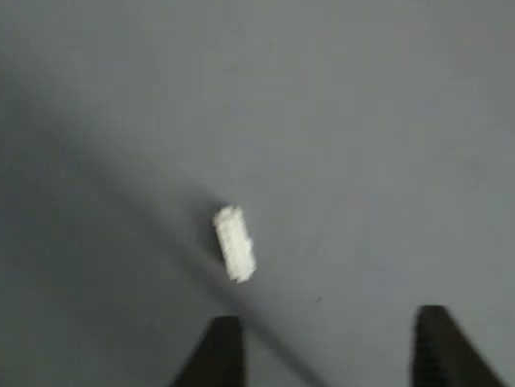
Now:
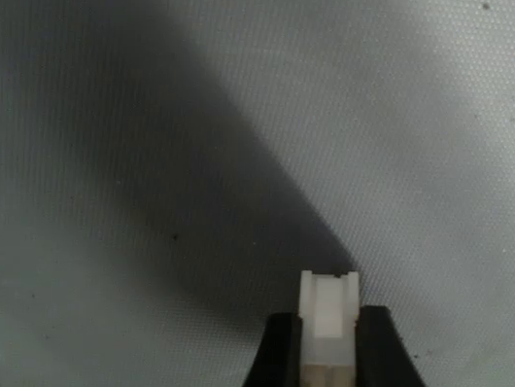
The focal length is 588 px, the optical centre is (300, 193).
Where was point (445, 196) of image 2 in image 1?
[268, 164]
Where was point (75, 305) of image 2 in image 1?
[105, 256]
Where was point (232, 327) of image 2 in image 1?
[185, 255]
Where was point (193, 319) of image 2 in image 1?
[165, 254]
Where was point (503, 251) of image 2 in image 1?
[302, 187]
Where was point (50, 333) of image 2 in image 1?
[92, 276]
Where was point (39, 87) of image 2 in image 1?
[86, 143]
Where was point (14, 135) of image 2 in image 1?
[75, 168]
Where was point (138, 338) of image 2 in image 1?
[138, 271]
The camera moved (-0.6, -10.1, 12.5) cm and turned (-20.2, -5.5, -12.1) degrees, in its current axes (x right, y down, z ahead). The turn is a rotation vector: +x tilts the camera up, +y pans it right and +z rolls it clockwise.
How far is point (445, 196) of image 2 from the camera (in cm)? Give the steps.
Match in image 1: (268, 164)
Lens distortion: small
Corrected for the turn = (268, 164) rotated by (20.2, 5.5, 12.1) degrees = (355, -56)
Parallax in y = -56 − 196 = -252 px
Pixels from centre = -56 − 193 = -249 px
Depth = (focal length × move down − pixels from centre × move ahead) ÷ parallax = (588 × (-10.1) − (-249) × 12.5) ÷ (-252) = (-5938.8 − (-3112.5)) ÷ (-252) = -2826.3 ÷ (-252) = 11.2 cm
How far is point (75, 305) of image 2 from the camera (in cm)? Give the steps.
Match in image 1: (105, 256)
Lens distortion: small
Corrected for the turn = (105, 256) rotated by (20.2, 5.5, 12.1) degrees = (173, 11)
Parallax in y = 11 − 305 = -294 px
Pixels from centre = 11 − 193 = -182 px
Depth = (focal length × move down − pixels from centre × move ahead) ÷ parallax = (588 × (-10.1) − (-182) × 12.5) ÷ (-294) = (-5938.8 − (-2275)) ÷ (-294) = -3663.8 ÷ (-294) = 12.5 cm
